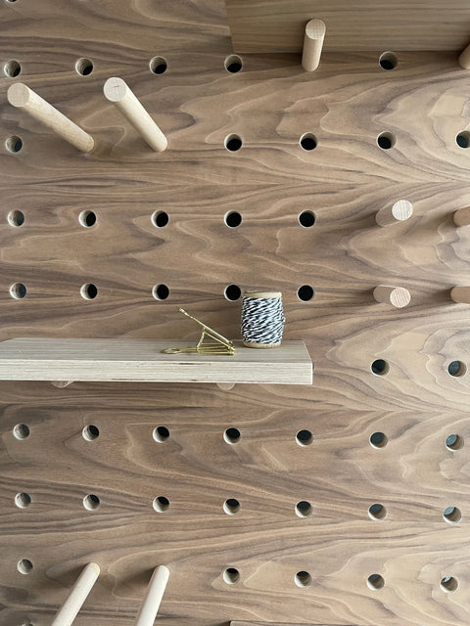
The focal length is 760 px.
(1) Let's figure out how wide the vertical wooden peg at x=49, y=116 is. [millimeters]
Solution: 15 millimeters
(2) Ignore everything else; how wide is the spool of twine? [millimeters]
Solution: 37 millimeters
